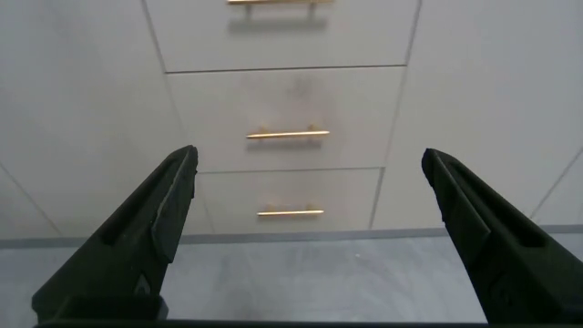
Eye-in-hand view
1. Estimate depth: point (x=13, y=117). In mm, please.
566 millimeters
2. Which lies at a shorter distance from the camera: point (x=200, y=270) or point (x=354, y=20)?
Point (x=354, y=20)
3. What depth would a depth sensor at the camera report for point (x=213, y=213), in mm?
778 millimeters
4. Check whether the distance from the camera to point (x=393, y=164) is below 500 millimeters. Return a boolean.
False
5. Is point (x=62, y=44) more remote from the camera than point (x=402, y=267)? Return a boolean.
False
